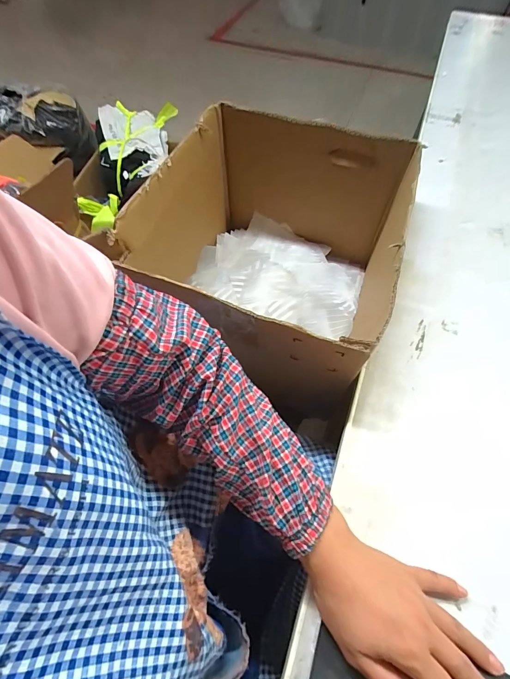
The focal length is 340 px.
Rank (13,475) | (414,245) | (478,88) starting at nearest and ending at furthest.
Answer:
(13,475) < (414,245) < (478,88)

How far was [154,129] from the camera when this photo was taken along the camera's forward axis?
1.36 metres

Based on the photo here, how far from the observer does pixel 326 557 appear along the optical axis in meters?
0.29

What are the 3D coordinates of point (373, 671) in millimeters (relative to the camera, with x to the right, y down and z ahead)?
(92, 257, 263)

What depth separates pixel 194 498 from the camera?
0.37 meters

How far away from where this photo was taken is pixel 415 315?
1.544 feet

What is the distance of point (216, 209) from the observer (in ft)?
2.40

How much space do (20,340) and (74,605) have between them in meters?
0.15

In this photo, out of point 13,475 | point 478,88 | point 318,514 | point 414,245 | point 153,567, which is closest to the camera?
point 13,475

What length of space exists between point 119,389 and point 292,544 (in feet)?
0.64

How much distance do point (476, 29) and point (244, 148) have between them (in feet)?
2.60

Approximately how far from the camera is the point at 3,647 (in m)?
0.16

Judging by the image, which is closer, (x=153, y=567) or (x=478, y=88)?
(x=153, y=567)

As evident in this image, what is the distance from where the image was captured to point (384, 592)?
277 millimetres

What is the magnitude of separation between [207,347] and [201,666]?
0.25 m

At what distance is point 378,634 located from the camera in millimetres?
262

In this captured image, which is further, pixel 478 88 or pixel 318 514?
pixel 478 88

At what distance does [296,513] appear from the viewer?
28.9 cm

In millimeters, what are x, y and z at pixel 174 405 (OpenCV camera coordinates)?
(-69, 56, 290)

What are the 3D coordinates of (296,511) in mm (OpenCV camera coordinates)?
(35, 147, 289)

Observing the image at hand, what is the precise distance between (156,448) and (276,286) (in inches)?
16.49

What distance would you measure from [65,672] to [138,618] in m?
0.05

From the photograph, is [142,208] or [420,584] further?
[142,208]
